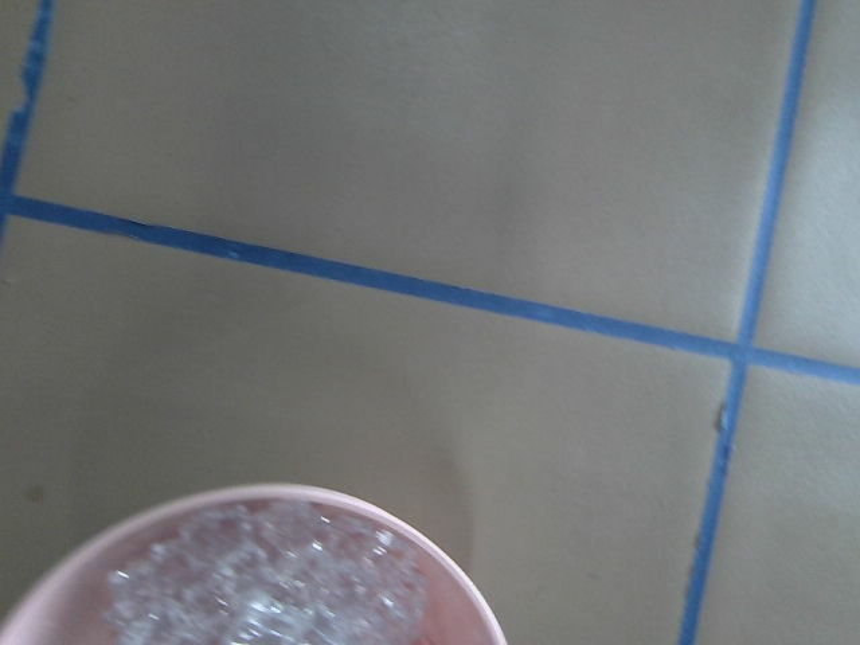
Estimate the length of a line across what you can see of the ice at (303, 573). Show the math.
Real size ≈ 13.4 cm
Opposite edges: (112, 573), (419, 573)
Size in the image = 419 − 112 = 307 px
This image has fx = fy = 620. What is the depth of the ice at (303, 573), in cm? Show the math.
Distance = focal length × real size ÷ size in the image = 620 × 13.4 ÷ 307 = 27.1 cm
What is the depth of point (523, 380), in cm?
34.1
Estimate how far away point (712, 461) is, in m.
0.358
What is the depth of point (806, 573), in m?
0.367
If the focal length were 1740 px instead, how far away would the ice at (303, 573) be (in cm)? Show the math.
Distance = focal length × real size ÷ size in the image = 1740 × 13.4 ÷ 307 = 75.9 cm
